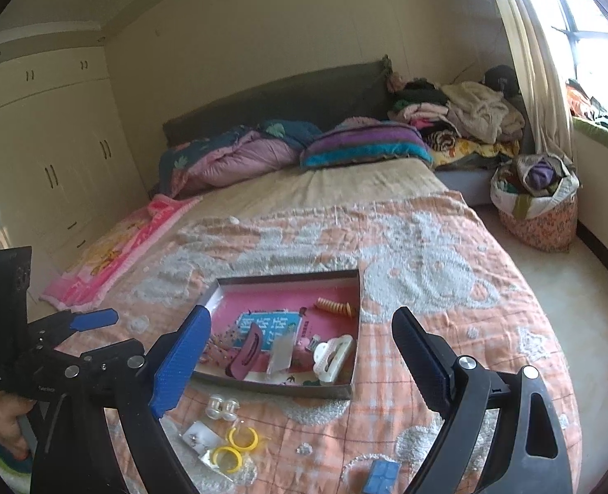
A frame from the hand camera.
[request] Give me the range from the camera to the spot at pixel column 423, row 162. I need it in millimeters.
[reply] The depth is 1068mm.
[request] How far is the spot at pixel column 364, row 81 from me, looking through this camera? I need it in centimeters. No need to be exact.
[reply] The camera is 163cm from the spot at pixel column 364, row 81.
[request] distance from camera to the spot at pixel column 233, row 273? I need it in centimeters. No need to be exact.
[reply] That's 58cm.
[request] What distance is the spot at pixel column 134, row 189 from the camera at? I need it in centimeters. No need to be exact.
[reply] 245cm.
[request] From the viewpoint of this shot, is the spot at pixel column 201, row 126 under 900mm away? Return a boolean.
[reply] False
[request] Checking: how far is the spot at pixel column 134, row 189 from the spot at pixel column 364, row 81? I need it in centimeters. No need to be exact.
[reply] Looks like 267cm.
